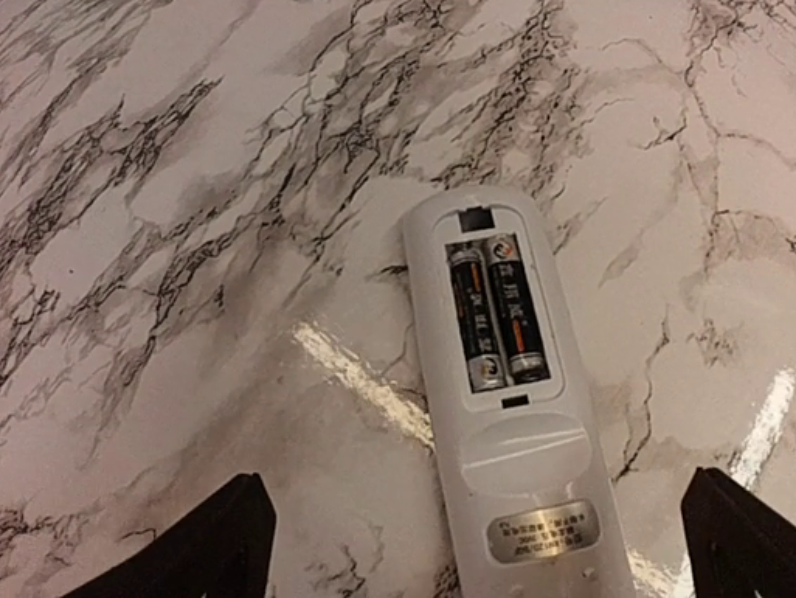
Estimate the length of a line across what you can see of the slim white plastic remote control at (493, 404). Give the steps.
True size ≈ 4.3 cm
Opposite edges: (432, 418), (586, 384)
Apparent size = √((586 − 432)² + (418 − 384)²) = 158 px
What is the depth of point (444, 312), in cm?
14.6
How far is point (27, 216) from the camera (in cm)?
18.6
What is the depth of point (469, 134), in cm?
20.2
